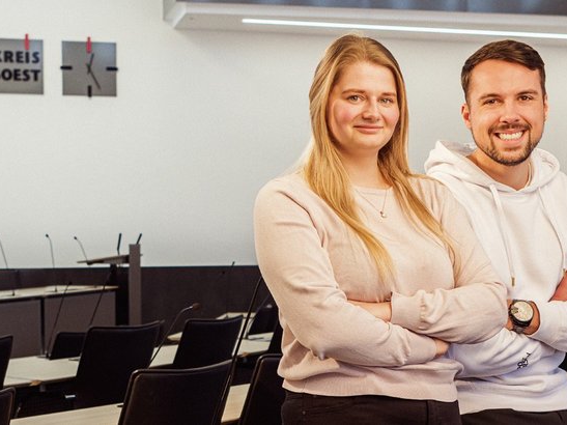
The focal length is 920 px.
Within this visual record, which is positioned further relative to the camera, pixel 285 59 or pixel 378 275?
pixel 285 59

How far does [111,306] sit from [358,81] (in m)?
8.29

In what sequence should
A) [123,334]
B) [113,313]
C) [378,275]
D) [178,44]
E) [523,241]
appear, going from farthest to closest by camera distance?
[178,44]
[113,313]
[123,334]
[523,241]
[378,275]

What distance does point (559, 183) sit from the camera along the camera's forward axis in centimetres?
228

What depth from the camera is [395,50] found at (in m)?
12.0

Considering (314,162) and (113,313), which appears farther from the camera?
(113,313)

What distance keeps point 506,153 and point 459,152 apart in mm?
255

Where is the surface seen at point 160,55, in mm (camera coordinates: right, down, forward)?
(-1536, -1957, 11465)

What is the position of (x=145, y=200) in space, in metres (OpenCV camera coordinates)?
(-1.72, -0.15, 11.49)

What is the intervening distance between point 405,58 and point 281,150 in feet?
6.75

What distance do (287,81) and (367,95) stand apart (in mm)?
10031

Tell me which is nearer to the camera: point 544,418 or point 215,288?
point 544,418

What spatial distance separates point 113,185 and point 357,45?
984 cm

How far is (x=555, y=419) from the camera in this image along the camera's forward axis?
195cm

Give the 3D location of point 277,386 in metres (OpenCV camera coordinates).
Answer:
(-0.02, 0.67, 3.56)

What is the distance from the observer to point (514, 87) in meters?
2.07

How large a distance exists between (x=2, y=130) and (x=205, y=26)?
9.09ft

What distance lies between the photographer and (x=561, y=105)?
12.4m

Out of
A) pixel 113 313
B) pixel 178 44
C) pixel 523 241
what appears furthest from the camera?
pixel 178 44

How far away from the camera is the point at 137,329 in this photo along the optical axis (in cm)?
526

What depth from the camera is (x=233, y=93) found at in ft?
38.2

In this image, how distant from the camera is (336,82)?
183 cm

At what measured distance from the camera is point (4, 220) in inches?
441
